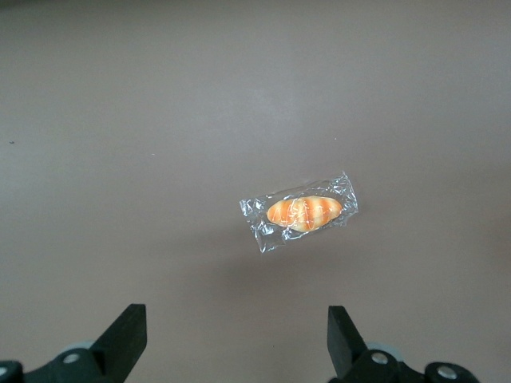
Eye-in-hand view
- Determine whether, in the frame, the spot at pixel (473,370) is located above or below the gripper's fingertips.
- below
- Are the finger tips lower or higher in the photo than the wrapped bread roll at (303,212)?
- lower
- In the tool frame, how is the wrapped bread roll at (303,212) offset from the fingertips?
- right 9.6 centimeters, down 4.3 centimeters, forward 39.1 centimeters
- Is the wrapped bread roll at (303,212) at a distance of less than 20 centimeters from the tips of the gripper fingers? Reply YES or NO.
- NO
